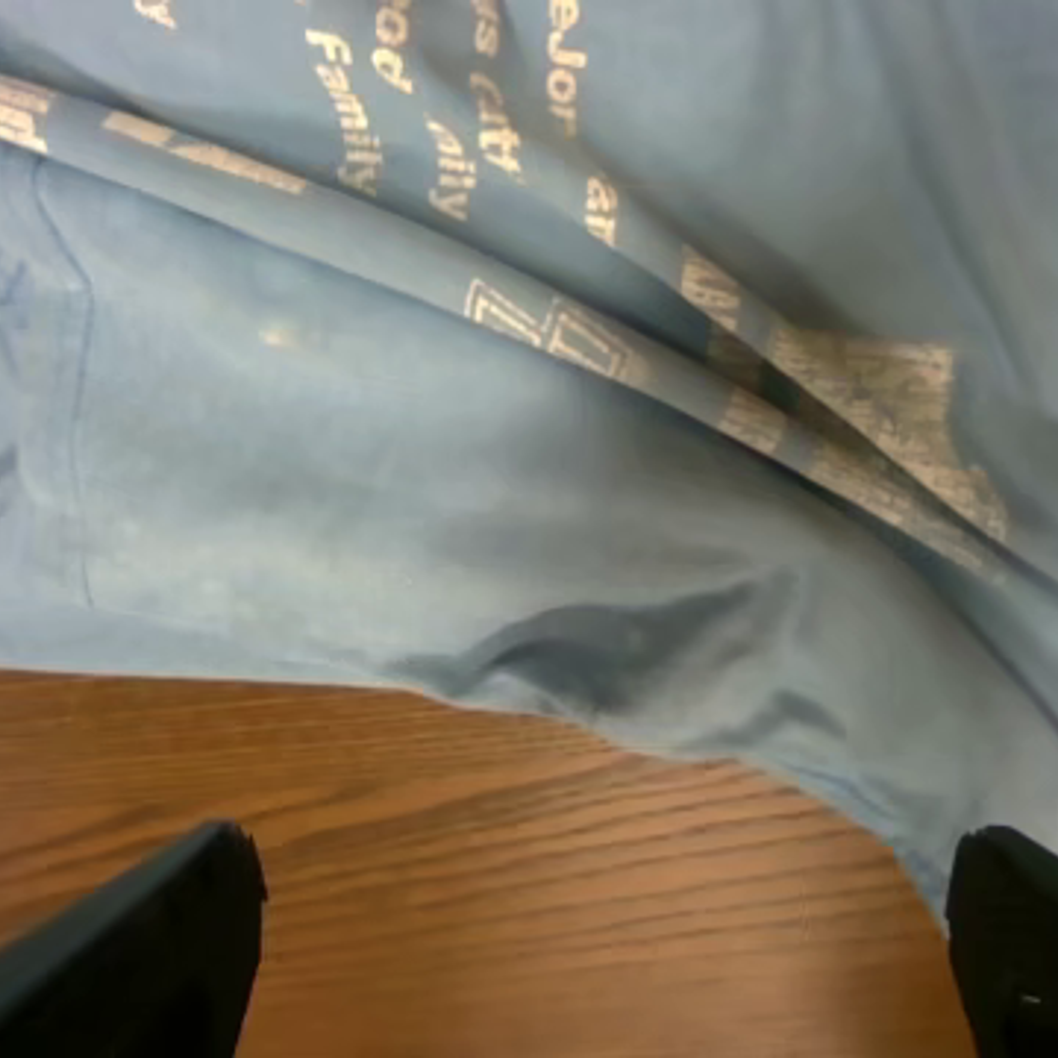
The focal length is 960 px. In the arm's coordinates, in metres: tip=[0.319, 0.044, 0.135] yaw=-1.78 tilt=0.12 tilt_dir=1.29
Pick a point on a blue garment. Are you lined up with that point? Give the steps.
Blue garment: pixel (680, 371)
Where the gripper would land: (676, 427)
Gap right in the image ≈ 0.000 m
Gap up in the image ≈ 0.014 m
Image right, in the arm's axes = (cos(yaw), sin(yaw)) = (cos(-1.78), sin(-1.78)) = (-0.208, -0.978)
Image up, in the arm's axes = (-sin(yaw), cos(yaw)) = (0.978, -0.208)
Move = gap right · image right + gap up · image up = 0.000 · (-0.208, -0.978) + 0.014 · (0.978, -0.208) = (0.014, -0.003) m
Goal = tip + move = (0.319, 0.044) + (0.014, -0.003) = (0.333, 0.041) m
Length of the move = √(0.014² + (-0.003)²) = 0.014 m
Lined up (within 0.02 m)? 0.014 < 0.02, so yes
